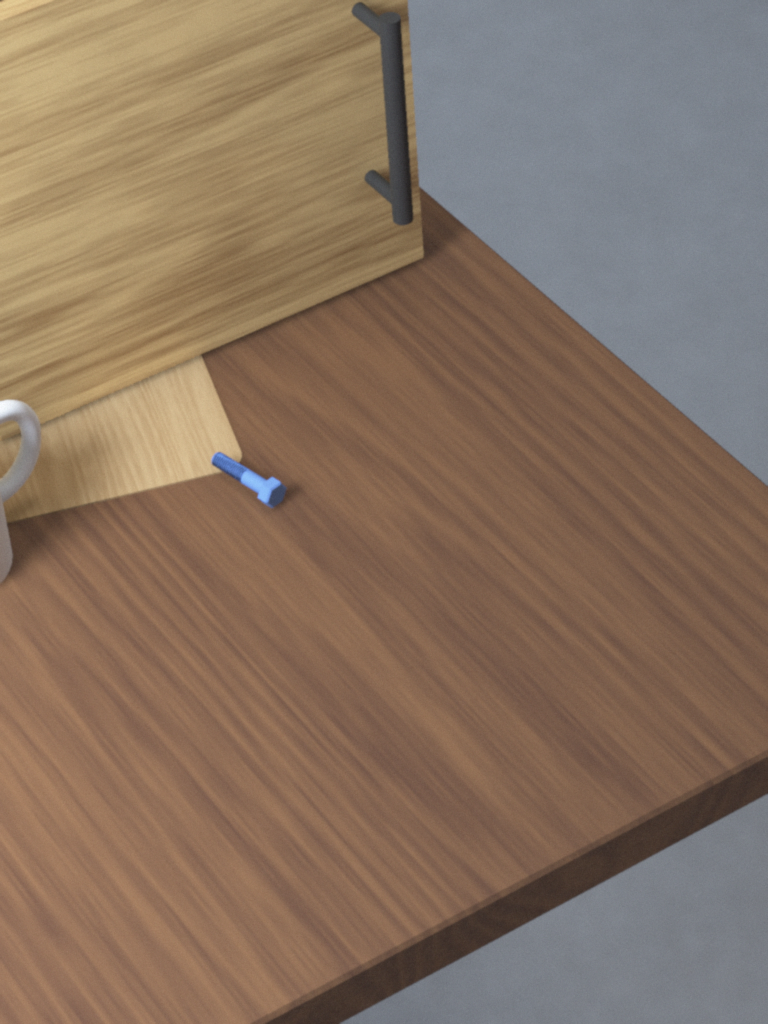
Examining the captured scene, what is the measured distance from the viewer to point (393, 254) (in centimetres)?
161.4

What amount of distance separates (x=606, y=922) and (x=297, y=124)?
106.6 centimetres

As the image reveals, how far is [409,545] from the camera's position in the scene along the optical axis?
57.56 inches

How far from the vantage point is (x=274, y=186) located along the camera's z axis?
1540 millimetres

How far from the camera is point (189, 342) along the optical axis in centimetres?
156.7

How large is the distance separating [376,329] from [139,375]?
0.421 feet

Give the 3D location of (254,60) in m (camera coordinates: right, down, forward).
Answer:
(-0.064, -0.222, 1.488)

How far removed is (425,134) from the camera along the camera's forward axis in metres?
3.270

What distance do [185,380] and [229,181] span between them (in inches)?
4.35

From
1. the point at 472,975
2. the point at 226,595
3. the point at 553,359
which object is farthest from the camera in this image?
the point at 472,975

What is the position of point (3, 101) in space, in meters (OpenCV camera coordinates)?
(-0.179, -0.193, 1.417)

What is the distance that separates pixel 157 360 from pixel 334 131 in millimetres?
149

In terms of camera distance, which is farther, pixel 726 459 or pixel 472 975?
pixel 472 975

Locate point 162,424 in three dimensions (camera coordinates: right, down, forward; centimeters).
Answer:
(-11.3, -4.5, 154.0)

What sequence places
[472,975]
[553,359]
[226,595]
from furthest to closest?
[472,975], [553,359], [226,595]

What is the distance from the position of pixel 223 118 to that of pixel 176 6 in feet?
0.243

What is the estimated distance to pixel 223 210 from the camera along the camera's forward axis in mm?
1530

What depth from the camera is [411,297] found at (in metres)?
1.609

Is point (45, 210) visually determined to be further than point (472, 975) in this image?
No

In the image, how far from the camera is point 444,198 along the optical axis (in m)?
3.180

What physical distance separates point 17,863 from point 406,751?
18.0 cm

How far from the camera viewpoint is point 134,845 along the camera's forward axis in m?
1.326
